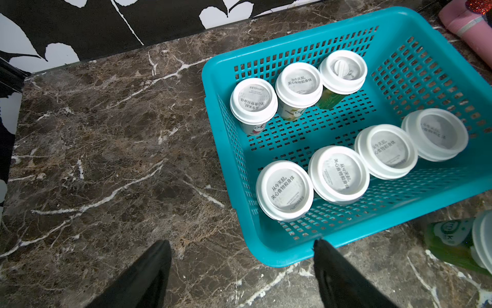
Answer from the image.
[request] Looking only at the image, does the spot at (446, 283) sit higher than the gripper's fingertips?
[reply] No.
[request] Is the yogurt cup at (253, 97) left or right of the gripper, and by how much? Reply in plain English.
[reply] Maybe 1.9 cm right.
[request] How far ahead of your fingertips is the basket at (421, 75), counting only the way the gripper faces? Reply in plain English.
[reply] 23.4 cm ahead.
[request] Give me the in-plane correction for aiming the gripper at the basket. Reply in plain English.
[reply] Move 28.9 cm right and 6.2 cm up to align with the basket.
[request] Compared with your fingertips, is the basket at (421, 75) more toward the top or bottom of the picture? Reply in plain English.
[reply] The basket at (421, 75) is closer to the top edge than the fingertips.
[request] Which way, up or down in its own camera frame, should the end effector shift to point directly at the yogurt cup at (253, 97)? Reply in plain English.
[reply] I'd say up.
